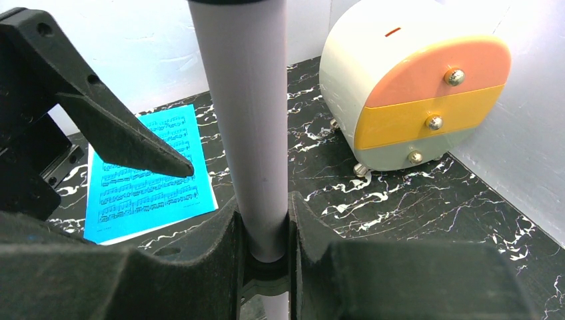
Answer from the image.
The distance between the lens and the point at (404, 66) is 34.3 cm.
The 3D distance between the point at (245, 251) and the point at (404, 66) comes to 31.2 cm.
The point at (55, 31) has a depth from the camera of 15.6 cm.
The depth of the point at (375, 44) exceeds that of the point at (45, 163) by 19.4 cm.
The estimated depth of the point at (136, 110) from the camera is 65.7 cm.
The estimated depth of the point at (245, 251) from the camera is 12.4 cm.
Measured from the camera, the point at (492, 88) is 40.6 cm away.
